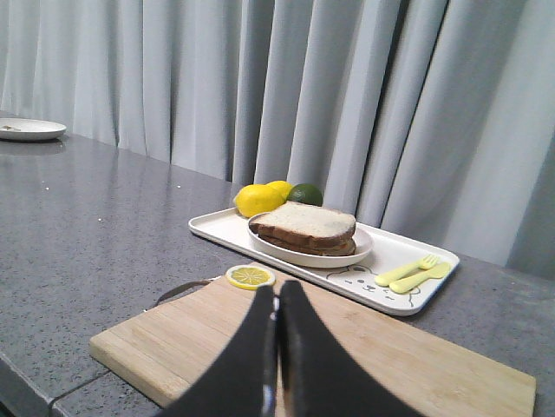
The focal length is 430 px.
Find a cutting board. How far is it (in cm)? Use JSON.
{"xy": [160, 349], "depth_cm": 36.0}
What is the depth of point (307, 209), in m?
0.674
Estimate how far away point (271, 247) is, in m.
0.580
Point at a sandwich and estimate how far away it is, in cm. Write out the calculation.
Position in the image: (301, 228)
Opposite edges: (253, 218), (351, 237)
Apparent span = sqrt((351 - 253)**2 + (237 - 218)**2) = 100 px
Real span ~ 14.8 cm
Depth = focal length * real span / apparent span = 430 * 14.8 / 100 = 63.6 cm
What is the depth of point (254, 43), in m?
0.932
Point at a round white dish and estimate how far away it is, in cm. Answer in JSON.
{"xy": [14, 129], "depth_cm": 123.6}
